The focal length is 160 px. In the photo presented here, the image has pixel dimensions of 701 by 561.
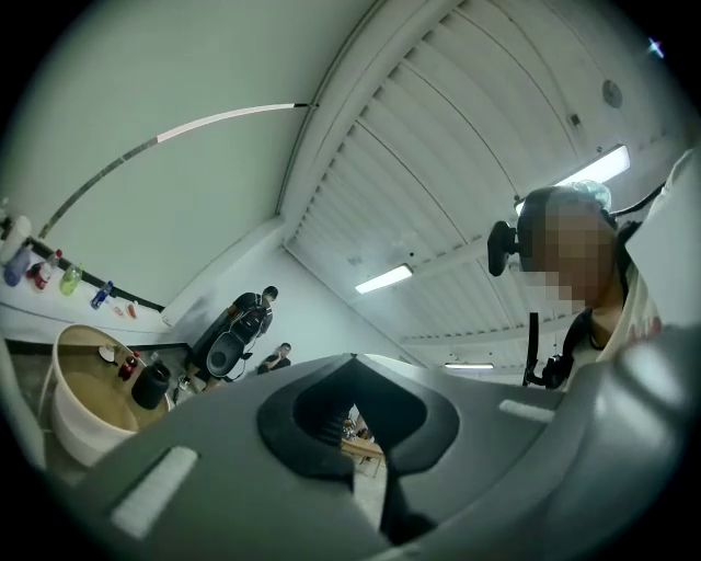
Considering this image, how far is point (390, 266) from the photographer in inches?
103.37

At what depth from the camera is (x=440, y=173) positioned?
4.454 feet

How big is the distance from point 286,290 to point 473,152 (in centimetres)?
361.3

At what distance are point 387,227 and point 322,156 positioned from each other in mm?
1184

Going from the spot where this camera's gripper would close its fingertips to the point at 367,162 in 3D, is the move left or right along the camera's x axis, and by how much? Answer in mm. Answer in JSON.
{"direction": "right", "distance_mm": 160}

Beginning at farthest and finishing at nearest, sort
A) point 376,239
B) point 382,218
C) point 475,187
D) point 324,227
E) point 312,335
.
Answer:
point 312,335
point 324,227
point 376,239
point 382,218
point 475,187

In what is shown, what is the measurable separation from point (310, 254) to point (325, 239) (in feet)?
2.469

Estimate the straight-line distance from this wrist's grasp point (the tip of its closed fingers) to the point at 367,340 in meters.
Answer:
4.164

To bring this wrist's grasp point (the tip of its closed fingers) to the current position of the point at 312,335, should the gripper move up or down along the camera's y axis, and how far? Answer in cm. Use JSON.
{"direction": "down", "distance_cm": 120.6}

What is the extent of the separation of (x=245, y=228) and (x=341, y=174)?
146.9 centimetres

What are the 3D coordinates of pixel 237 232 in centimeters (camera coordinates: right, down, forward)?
(-151.6, -57.0, 188.8)

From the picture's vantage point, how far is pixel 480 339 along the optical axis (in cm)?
260.4

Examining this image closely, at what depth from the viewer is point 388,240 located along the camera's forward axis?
2.271m

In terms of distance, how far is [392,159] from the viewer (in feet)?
4.873

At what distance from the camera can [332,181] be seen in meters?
2.011

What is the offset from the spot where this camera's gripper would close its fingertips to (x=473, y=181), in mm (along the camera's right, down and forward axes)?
(1146, -956, 1130)

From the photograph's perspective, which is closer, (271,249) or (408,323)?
(271,249)

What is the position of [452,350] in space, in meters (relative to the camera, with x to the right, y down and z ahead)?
(2.462, 1.818, 3.499)

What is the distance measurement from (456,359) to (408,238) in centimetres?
383.8

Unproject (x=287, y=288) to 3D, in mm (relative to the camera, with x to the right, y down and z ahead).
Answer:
(-1364, 267, 3342)

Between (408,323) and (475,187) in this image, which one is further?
(408,323)

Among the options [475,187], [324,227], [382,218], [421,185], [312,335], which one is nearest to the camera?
[475,187]

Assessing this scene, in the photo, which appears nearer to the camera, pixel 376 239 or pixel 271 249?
pixel 376 239

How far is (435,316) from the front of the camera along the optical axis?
294.1cm

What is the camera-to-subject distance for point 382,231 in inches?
87.03

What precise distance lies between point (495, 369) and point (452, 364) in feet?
4.231

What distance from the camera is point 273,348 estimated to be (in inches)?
112.10
